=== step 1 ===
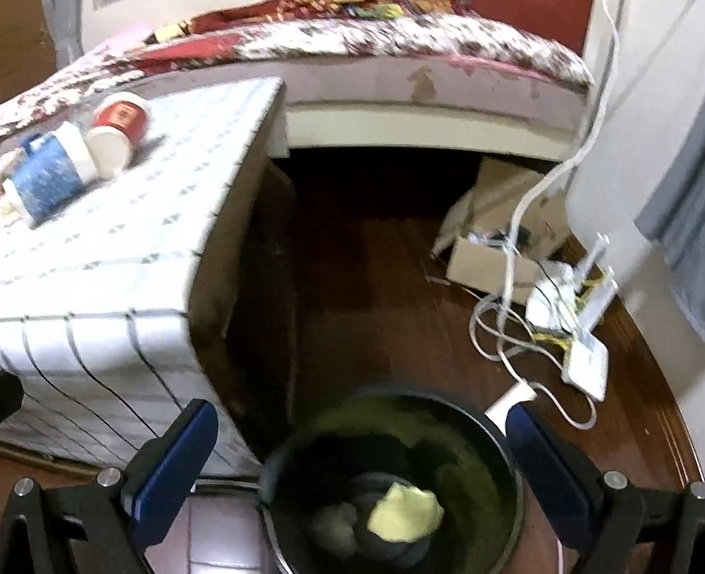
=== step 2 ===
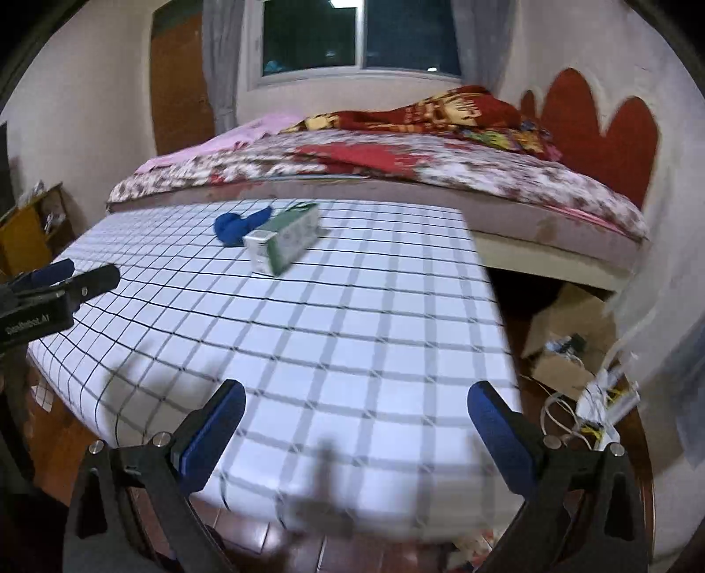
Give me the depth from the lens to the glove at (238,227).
approx. 378 mm
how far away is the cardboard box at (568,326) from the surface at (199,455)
approx. 1047 mm
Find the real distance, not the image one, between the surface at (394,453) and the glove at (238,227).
approx. 370 mm
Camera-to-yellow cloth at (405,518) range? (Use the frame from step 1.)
approx. 390 mm
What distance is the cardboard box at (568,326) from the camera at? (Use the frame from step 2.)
approx. 737 mm
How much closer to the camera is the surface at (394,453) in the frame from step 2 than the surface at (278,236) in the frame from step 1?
558 mm
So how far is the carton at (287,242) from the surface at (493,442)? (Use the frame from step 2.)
approx. 317 mm
